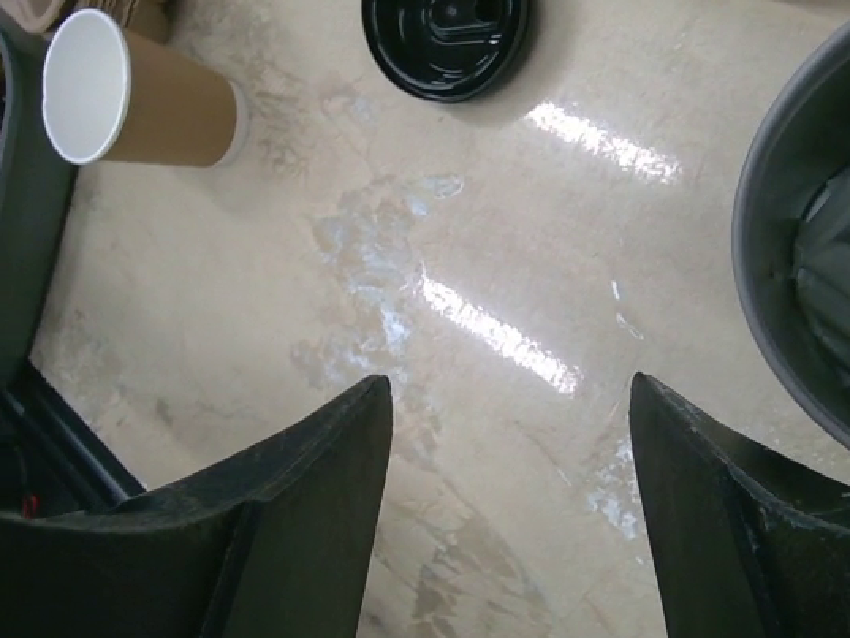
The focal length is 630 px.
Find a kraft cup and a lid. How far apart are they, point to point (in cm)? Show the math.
Kraft cup: at (127, 98), depth: about 33.9 cm
Lid: at (447, 2), depth: about 31.9 cm
Offset across the image: about 18.3 cm
Depth offset = 33.9 - 31.9 = 2.0 cm
Distance = sqrt(offset across the image^2 + depth offset^2) = sqrt(18.3^2 + 2.0^2) = 18.4 cm
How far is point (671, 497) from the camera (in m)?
0.108
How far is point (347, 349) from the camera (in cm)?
38.8
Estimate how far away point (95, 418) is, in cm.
52.5
